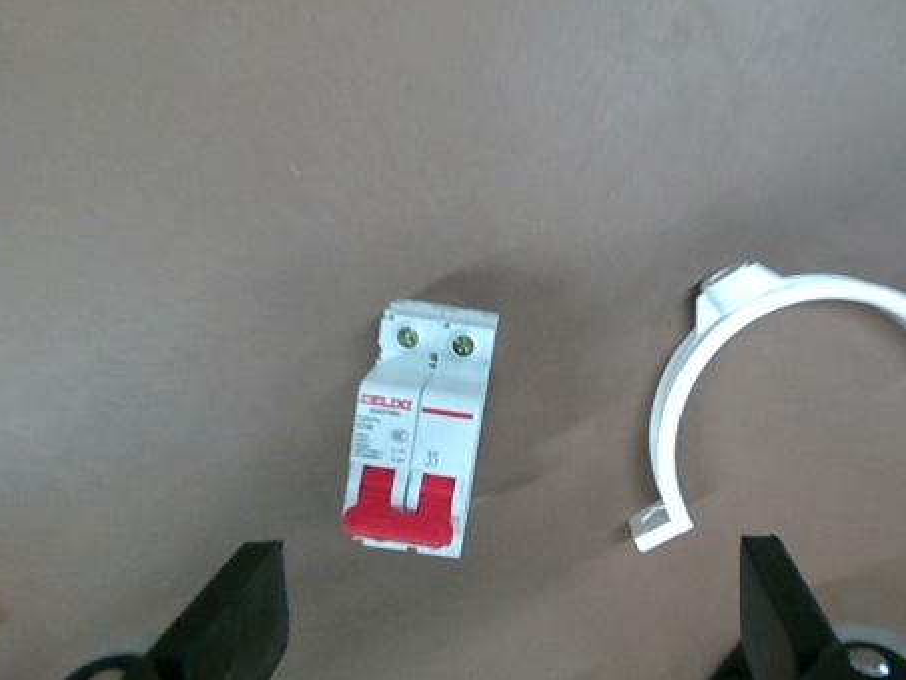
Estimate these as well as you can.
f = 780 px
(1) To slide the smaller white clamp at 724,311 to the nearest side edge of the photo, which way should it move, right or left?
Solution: right
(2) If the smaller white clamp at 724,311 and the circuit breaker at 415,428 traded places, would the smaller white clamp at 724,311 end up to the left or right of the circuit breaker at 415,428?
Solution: left
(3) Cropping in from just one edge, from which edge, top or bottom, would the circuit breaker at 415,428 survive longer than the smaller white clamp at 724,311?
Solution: top
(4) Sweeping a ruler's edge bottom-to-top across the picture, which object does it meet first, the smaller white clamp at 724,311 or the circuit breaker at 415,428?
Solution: the circuit breaker
